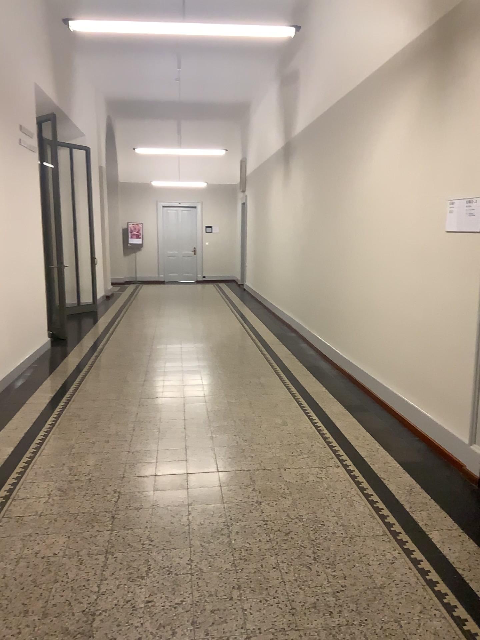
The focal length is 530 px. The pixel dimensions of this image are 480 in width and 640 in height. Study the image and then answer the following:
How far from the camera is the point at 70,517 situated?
2.84 meters

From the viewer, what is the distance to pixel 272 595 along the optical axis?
2.24 m

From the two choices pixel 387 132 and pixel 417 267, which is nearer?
pixel 417 267

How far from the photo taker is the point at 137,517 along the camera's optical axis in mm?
2844

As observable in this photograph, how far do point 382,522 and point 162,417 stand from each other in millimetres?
2080

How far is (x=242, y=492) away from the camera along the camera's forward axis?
312 cm

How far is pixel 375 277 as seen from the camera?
16.2 ft

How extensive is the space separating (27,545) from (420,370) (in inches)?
114

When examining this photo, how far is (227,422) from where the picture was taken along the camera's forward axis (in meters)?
4.25

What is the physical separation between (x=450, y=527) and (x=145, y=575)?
5.14 ft

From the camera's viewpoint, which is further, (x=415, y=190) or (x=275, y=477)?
(x=415, y=190)

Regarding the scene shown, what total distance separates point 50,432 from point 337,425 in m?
2.21

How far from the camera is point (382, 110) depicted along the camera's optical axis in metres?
4.74

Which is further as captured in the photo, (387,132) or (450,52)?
(387,132)

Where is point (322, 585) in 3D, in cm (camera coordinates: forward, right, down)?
(231, 36, 118)

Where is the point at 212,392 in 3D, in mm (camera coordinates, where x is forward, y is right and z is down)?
(4984, -248, 745)

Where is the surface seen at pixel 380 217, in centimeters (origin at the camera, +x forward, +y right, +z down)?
(482, 128, -87)

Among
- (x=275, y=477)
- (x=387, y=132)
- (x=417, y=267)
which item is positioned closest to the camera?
(x=275, y=477)

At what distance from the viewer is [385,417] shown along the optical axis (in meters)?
4.39

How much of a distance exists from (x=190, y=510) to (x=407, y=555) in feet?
3.75

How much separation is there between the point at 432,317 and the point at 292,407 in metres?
1.44

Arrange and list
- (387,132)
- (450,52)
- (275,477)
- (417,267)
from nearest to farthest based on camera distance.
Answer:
1. (275,477)
2. (450,52)
3. (417,267)
4. (387,132)

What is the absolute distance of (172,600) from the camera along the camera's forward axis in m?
2.21
